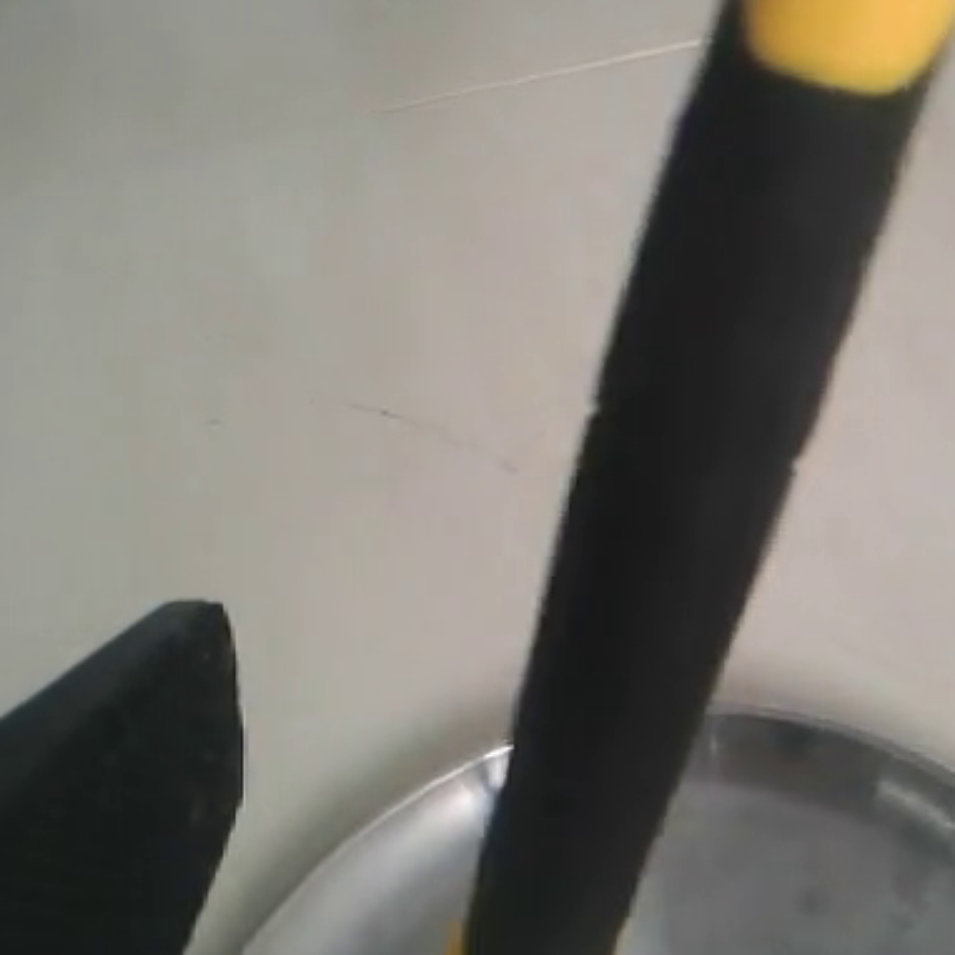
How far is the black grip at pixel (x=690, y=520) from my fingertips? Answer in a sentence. The gap is 1.8 in.
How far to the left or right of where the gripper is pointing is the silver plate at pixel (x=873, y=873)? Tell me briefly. Approximately 2.9 in to the right.
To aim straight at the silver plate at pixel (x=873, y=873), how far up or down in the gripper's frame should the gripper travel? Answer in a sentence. It's 7.5 in down.
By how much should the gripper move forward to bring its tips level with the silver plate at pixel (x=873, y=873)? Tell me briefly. 7.0 in along the approach axis.
